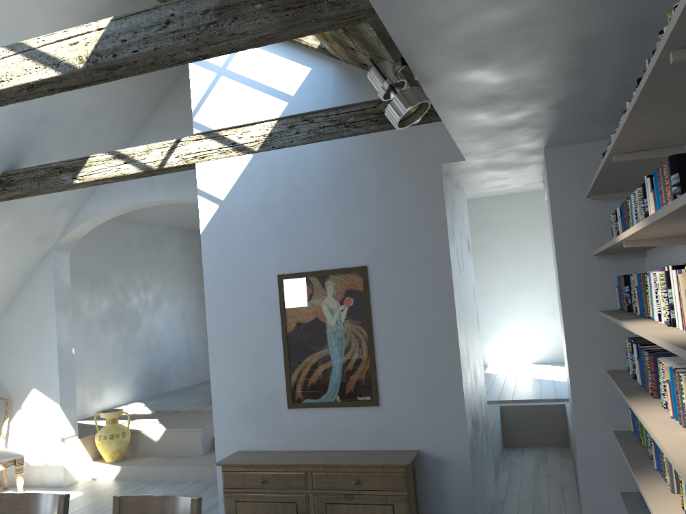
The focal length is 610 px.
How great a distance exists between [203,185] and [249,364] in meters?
1.52

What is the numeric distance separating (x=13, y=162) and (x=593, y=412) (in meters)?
5.46

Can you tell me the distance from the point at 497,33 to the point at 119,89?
487 cm

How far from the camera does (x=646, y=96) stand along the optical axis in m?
1.90

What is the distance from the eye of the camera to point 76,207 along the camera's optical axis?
691 cm

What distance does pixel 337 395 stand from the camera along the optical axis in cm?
460

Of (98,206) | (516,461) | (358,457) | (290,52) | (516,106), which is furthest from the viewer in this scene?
(98,206)

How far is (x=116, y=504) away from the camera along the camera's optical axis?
2855mm

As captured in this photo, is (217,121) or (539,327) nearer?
(217,121)

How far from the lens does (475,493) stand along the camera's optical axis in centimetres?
433

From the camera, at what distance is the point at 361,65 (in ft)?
15.0

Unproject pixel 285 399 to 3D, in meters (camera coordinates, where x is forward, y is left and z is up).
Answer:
(4.73, 0.45, -1.12)

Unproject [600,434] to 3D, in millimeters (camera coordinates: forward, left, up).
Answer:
(4022, -1711, -1179)

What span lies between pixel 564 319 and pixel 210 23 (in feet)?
9.56

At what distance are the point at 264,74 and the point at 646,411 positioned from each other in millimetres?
3674

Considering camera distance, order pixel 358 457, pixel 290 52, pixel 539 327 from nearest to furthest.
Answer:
1. pixel 358 457
2. pixel 290 52
3. pixel 539 327

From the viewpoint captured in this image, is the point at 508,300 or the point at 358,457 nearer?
the point at 358,457

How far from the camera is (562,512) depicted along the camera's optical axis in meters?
4.86

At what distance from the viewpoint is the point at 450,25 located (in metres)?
2.14

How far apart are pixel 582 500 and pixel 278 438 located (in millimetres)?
2236

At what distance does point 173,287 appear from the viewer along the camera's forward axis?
11131 millimetres

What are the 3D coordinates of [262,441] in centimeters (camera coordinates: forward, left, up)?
(478, 63, -146)

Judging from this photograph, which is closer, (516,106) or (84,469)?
(516,106)
